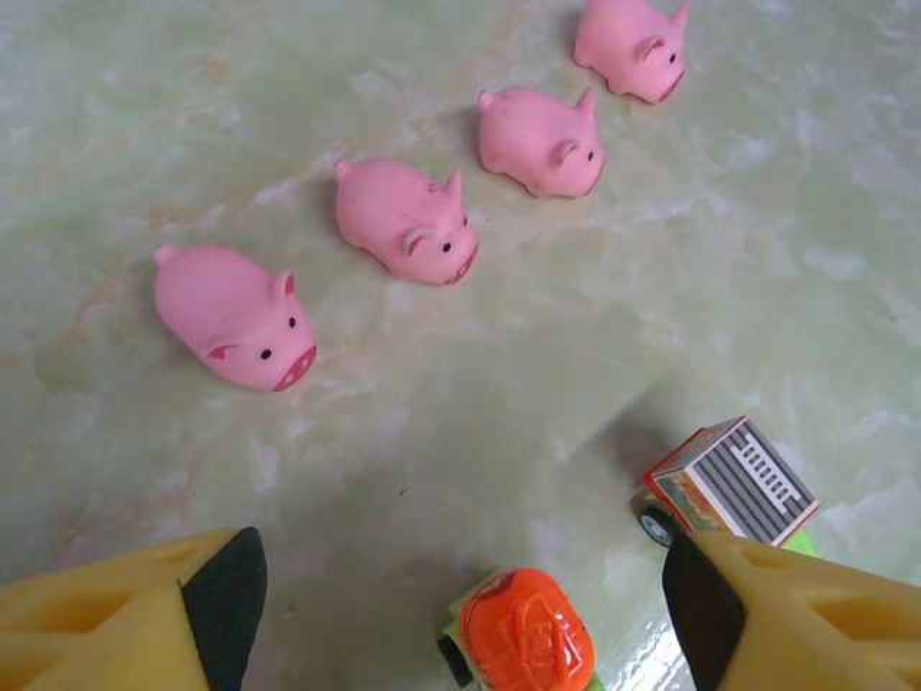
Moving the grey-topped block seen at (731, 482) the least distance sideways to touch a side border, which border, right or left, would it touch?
Right.

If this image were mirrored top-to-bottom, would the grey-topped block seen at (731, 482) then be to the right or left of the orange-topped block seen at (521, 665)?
Right.

